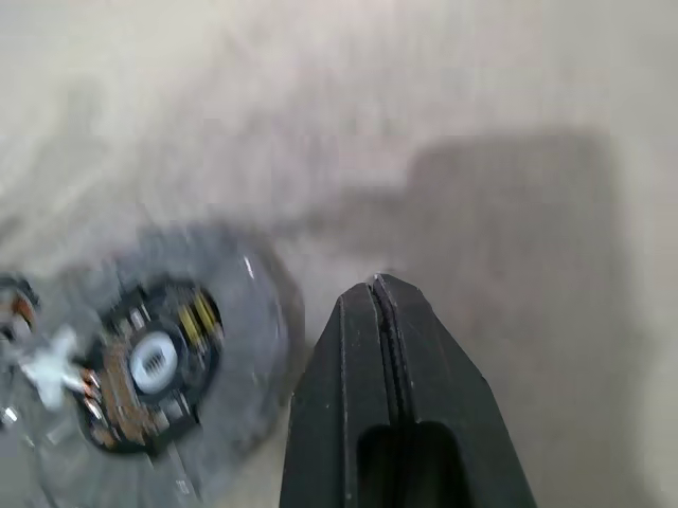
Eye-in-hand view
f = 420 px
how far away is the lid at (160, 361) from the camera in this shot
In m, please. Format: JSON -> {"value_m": 0.122}
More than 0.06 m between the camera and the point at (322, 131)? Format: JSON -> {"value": true}
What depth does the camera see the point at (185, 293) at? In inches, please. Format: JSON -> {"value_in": 5.1}
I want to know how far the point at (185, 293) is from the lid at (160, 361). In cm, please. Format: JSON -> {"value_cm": 2.1}
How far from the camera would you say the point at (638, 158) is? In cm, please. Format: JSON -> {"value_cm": 10.4}
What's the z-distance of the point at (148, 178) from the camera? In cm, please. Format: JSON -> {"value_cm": 19.4}
